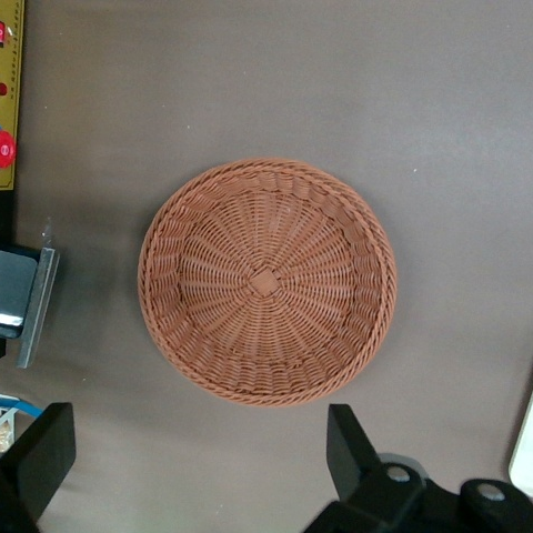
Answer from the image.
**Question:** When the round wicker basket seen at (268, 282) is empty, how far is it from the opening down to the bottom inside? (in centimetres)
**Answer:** 4 cm

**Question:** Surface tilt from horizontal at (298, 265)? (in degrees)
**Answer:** 0°

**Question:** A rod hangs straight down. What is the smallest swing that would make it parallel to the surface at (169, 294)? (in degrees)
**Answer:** 34°

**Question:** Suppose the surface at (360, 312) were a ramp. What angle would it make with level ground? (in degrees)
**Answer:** 55°

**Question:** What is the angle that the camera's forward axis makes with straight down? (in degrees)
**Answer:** 13°

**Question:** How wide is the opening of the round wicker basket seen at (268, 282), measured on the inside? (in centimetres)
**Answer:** 27 cm

